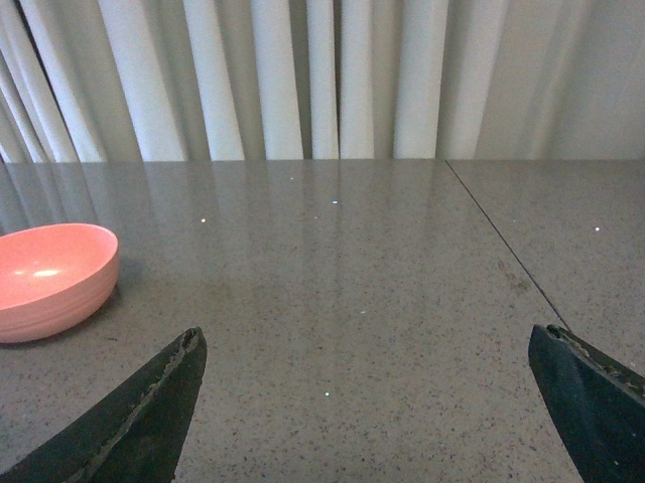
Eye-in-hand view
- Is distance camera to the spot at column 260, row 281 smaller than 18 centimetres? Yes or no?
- no
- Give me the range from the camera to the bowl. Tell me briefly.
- In camera coordinates, the bowl has a depth of 38.4 centimetres.
